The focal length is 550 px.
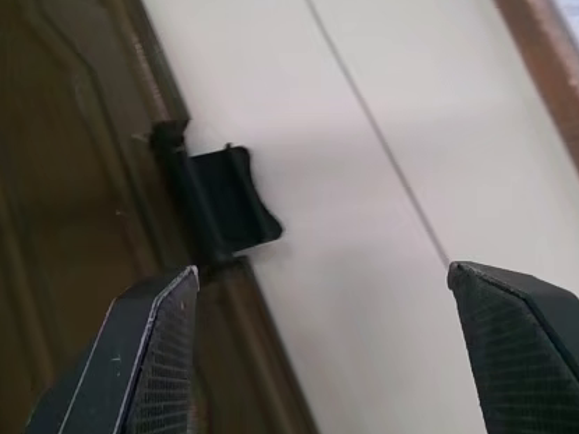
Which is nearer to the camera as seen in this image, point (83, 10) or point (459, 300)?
point (459, 300)

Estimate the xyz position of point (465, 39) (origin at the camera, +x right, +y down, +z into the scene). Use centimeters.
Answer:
(7.9, -8.0, 26.1)

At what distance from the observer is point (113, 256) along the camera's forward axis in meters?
0.141

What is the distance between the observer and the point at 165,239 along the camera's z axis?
0.493 ft

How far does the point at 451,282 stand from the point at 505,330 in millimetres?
28

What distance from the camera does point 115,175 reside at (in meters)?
0.152

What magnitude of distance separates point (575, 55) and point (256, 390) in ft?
0.734

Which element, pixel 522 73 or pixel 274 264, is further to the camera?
pixel 522 73

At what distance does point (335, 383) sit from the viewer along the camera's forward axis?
153 millimetres

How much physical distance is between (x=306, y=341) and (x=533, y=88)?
179 millimetres

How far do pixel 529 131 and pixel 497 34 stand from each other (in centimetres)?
5.6

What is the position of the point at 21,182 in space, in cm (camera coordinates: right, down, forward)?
(-6.9, -0.9, 13.8)

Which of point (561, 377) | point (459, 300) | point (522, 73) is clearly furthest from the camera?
point (522, 73)

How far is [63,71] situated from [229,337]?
0.299 ft

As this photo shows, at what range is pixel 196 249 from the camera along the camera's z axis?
153 mm

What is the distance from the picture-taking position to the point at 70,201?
0.142 m

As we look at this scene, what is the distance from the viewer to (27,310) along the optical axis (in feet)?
0.410

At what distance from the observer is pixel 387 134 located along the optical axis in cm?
21.2

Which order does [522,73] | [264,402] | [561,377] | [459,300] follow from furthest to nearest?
[522,73], [264,402], [459,300], [561,377]

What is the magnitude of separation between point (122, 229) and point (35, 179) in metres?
0.026

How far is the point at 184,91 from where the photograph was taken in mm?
180

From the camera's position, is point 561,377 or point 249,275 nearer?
point 561,377

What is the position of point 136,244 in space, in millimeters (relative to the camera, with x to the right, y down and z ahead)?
(-41, 7, 145)
